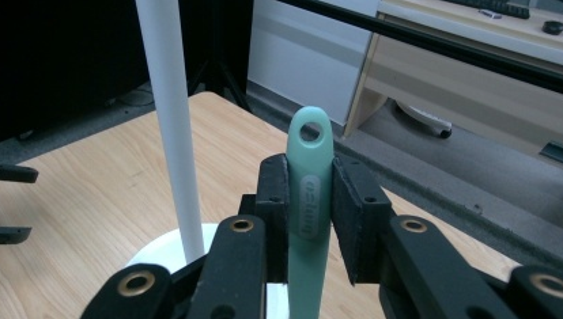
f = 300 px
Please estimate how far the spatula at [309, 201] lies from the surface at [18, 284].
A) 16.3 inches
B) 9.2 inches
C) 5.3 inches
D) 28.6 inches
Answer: A
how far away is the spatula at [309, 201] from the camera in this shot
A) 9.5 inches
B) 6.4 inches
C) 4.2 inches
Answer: C
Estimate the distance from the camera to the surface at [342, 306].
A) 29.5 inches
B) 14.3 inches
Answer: B
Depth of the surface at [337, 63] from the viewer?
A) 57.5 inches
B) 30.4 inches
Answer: A
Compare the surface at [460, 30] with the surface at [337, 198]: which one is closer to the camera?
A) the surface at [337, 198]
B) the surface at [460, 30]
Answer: A
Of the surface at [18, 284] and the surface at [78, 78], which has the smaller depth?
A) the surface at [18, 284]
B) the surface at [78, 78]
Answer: A
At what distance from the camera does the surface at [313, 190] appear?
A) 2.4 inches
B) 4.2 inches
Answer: B
